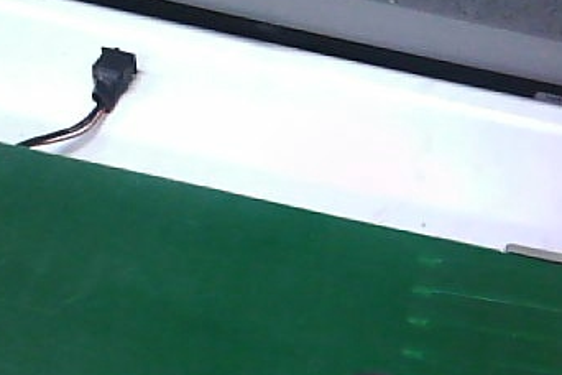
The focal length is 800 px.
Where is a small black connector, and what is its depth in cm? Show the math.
Pixel: (114, 69)
Edge pixels: (92, 67), (127, 87)
Size in the image = sqrt((127 - 92)**2 + (87 - 67)**2) = 40 px
True size ~ 2.3 cm
Distance = focal length * true size / size in the image = 800 * 2.3 / 40 = 46.0 cm
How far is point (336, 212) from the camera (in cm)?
44.5
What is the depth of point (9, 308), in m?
0.319
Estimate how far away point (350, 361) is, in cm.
31.9
